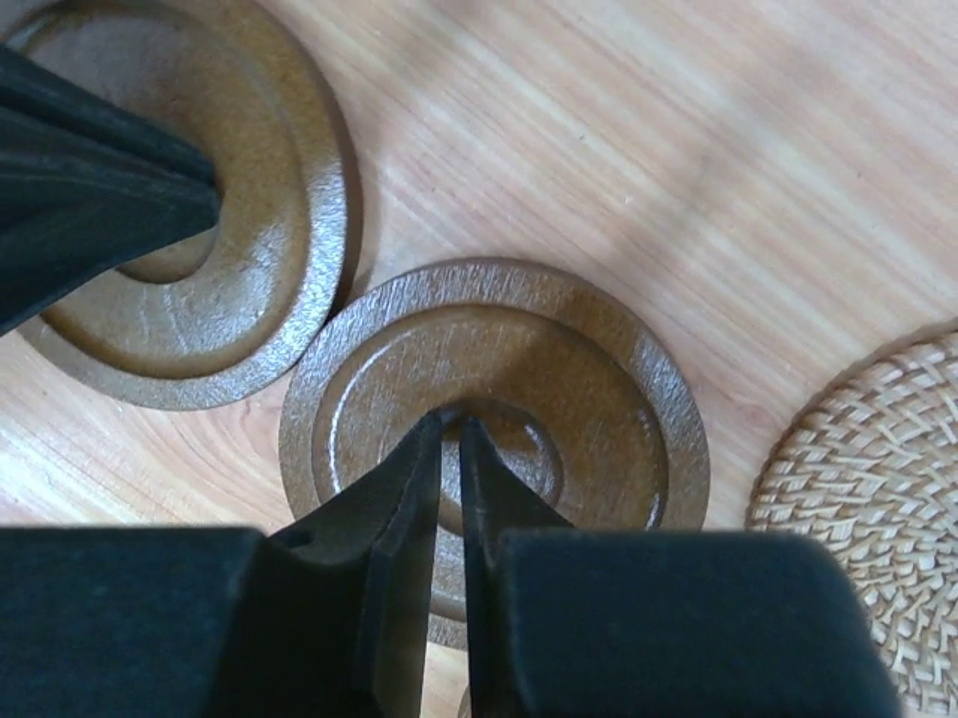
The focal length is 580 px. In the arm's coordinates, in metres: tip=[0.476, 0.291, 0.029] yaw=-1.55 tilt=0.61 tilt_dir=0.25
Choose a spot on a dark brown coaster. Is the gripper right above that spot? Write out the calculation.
Dark brown coaster: pixel (587, 407)
Spot straight below the gripper: (449, 431)
Offset right in the picture ≈ 0.034 m
Offset up in the picture ≈ 0.009 m
Picture right, in the arm's axes = (cos(yaw), sin(yaw)) = (cos(-1.55), sin(-1.55)) = (0.021, -1.000)
Picture up, in the arm's axes = (-sin(yaw), cos(yaw)) = (1.000, 0.021)
Move = offset right × picture right + offset up × picture up = 0.034 × (0.021, -1.000) + 0.009 × (1.000, 0.021) = (0.010, -0.034) m
Goal = tip + move = (0.476, 0.291) + (0.010, -0.034) = (0.486, 0.257) m
Distance to move = √(0.010² + (-0.034)²) = 0.035 m
Lined up (within 0.02 m)? 0.035 ≥ 0.02, so no
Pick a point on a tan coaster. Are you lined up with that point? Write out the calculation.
Tan coaster: pixel (195, 325)
Spot straight below the gripper: (449, 431)
Offset right in the picture ≈ -0.068 m
Offset up in the picture ≈ 0.025 m
Picture right, in the arm's axes = (cos(yaw), sin(yaw)) = (cos(-1.55), sin(-1.55)) = (0.021, -1.000)
Picture up, in the arm's axes = (-sin(yaw), cos(yaw)) = (1.000, 0.021)
Move = offset right × picture right + offset up × picture up = -0.068 × (0.021, -1.000) + 0.025 × (1.000, 0.021) = (0.024, 0.069) m
Goal = tip + move = (0.476, 0.291) + (0.024, 0.069) = (0.500, 0.360) m
Distance to move = √(0.024² + 0.069²) = 0.073 m
Lined up (within 0.02 m)? 0.073 ≥ 0.02, so no
